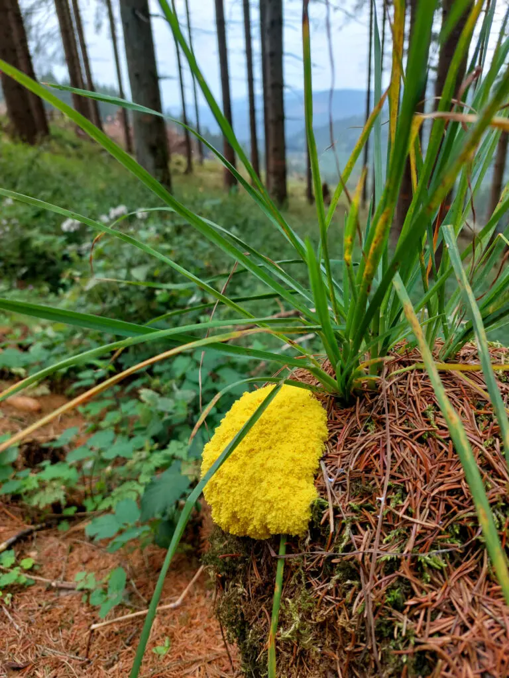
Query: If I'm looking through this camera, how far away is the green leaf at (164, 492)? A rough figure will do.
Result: The green leaf at (164, 492) sits about 19 in away.
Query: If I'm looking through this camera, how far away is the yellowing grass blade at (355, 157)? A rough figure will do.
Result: The yellowing grass blade at (355, 157) sits about 12 in away.
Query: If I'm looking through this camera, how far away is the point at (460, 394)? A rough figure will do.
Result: The point at (460, 394) sits about 12 in away.
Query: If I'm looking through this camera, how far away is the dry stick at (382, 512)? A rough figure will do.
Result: The dry stick at (382, 512) sits about 11 in away.
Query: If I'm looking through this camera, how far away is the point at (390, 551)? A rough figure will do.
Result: The point at (390, 551) sits about 11 in away.
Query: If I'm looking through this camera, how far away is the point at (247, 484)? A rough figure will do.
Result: The point at (247, 484) sits about 12 in away.
